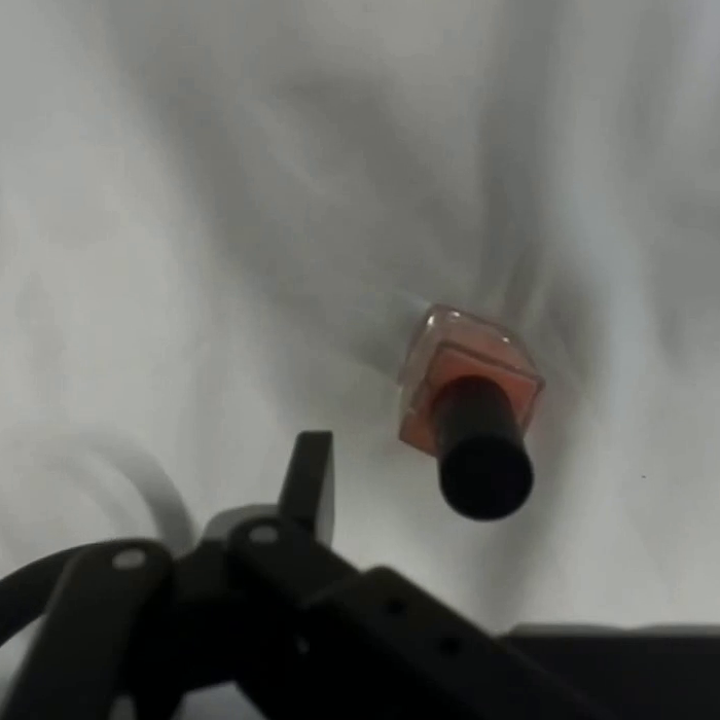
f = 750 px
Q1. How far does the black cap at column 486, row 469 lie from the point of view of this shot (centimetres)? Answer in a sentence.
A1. The picture puts the black cap at column 486, row 469 at a depth of 13.7 centimeters.

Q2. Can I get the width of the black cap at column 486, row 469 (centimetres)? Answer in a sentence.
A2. The breadth of the black cap at column 486, row 469 is about 1.6 centimeters.

